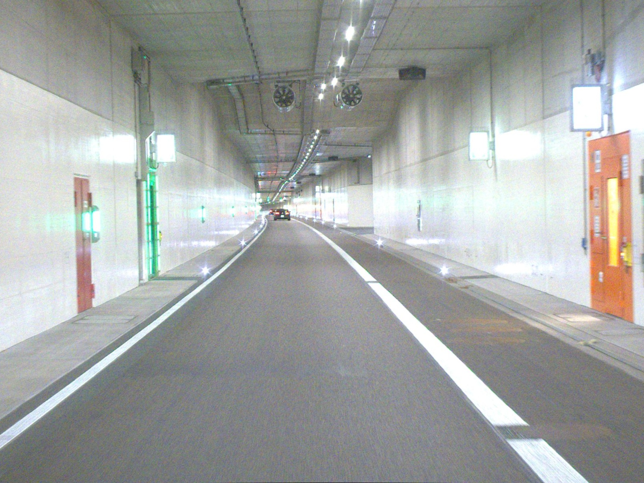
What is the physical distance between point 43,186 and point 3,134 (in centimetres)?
217

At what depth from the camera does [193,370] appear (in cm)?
1320

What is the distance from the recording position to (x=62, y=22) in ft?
59.9

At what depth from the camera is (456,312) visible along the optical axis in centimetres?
2066

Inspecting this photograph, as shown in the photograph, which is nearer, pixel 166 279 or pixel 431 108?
pixel 166 279

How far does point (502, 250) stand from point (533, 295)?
24.4ft

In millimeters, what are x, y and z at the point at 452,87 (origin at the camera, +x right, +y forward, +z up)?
(3863, 40789, 4516)

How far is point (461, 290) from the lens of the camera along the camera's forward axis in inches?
1020

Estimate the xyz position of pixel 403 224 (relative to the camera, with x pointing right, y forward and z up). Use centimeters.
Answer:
(377, 6411, 79)

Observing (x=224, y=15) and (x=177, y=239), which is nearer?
(x=224, y=15)

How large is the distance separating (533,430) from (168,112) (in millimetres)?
22546

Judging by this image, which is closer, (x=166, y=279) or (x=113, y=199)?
(x=113, y=199)

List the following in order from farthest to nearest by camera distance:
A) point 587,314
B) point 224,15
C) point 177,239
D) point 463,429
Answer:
1. point 177,239
2. point 224,15
3. point 587,314
4. point 463,429

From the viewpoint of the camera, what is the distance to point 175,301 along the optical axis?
73.6 feet

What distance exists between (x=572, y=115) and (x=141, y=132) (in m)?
8.37

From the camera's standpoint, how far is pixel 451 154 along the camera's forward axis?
41453mm

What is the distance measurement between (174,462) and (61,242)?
32.0ft

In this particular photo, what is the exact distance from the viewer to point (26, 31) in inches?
622

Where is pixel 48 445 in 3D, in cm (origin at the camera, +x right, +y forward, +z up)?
(-180, 910, -134)

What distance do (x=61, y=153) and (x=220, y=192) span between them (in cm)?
3210

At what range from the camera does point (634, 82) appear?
704 inches

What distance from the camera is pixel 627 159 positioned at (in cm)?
1861

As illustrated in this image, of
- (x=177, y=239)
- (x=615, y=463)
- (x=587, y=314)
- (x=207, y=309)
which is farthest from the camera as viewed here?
(x=177, y=239)
